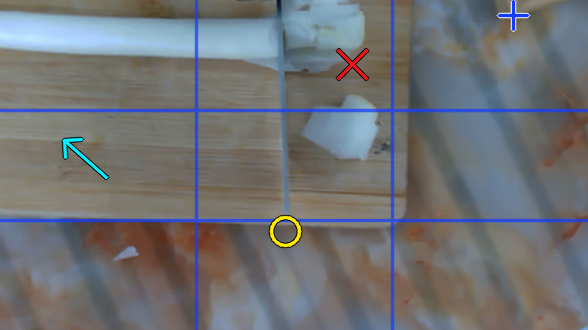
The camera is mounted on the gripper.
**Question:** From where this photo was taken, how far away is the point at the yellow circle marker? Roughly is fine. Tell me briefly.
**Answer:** About 31 cm from the camera.

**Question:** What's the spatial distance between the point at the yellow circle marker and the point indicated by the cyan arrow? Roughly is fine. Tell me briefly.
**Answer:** Just about 13 cm.

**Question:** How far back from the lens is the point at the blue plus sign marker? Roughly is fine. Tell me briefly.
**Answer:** Roughly 31 cm.

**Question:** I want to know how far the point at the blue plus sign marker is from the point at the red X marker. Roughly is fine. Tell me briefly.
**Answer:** Roughly 10 cm.

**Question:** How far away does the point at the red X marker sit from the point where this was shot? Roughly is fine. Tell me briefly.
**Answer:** Maybe 30 cm.

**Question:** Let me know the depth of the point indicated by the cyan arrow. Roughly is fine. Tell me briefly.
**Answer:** Depth: 29 cm.

